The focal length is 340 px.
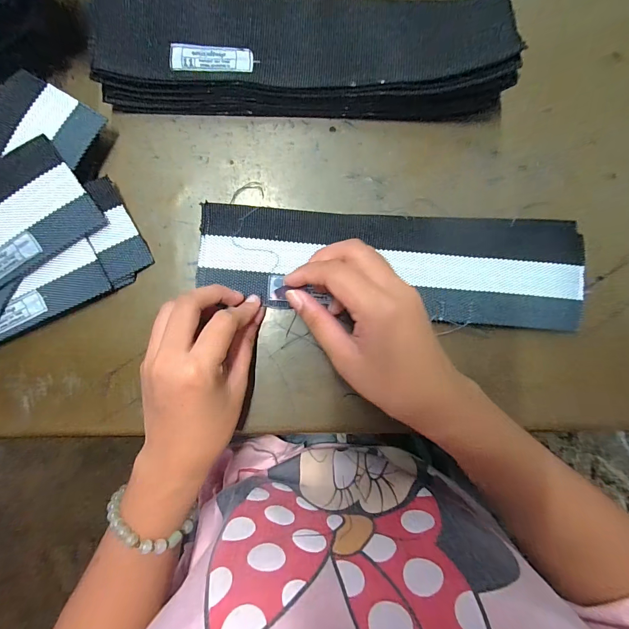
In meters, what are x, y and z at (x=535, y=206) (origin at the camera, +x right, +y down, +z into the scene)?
(0.172, -0.086, 0.283)

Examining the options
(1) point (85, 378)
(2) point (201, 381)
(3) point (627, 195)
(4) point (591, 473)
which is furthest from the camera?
(4) point (591, 473)

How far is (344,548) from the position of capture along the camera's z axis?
0.232 meters

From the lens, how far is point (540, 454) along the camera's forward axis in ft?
0.784

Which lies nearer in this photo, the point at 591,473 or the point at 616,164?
the point at 616,164

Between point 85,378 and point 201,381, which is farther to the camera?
point 85,378

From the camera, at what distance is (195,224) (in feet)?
0.872

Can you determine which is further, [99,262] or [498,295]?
[498,295]

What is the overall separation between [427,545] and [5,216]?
36.9cm

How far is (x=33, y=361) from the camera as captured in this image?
0.256m

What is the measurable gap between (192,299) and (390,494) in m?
0.217

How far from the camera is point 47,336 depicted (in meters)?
0.256

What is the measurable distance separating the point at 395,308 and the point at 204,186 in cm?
18.0

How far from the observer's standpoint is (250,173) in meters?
0.269

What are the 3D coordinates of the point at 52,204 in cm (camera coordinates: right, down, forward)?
(-19.4, -8.2, 23.5)

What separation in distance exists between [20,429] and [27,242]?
0.146 metres

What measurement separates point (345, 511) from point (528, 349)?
18.9 cm

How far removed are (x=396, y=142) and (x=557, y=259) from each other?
155mm

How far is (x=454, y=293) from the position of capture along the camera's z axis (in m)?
0.273

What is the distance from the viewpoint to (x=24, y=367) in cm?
25.5

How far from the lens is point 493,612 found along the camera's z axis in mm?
189

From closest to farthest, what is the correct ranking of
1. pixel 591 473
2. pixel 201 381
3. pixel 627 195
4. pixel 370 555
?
pixel 201 381, pixel 370 555, pixel 627 195, pixel 591 473

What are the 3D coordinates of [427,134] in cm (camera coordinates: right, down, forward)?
(8.8, -14.5, 27.8)
